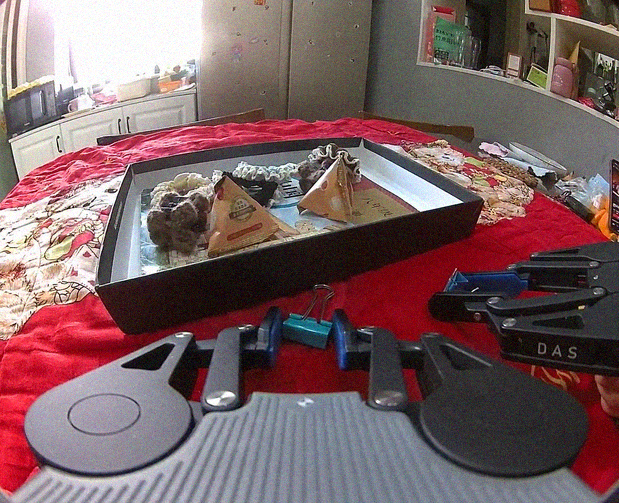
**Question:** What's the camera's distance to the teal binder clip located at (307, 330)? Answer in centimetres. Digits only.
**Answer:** 14.5

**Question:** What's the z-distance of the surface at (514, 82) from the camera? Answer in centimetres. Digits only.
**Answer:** 71.4

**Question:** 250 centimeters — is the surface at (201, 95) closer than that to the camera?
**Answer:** Yep.

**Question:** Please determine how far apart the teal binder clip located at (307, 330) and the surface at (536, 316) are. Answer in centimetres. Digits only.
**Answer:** 11.6

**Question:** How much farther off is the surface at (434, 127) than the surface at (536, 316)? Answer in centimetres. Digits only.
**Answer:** 77.3

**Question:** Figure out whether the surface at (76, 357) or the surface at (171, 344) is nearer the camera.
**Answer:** surface at (171, 344)

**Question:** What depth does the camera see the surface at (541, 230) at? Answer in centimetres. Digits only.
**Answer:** 28.6

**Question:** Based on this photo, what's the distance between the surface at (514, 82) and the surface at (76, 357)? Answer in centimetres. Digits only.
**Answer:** 126.1

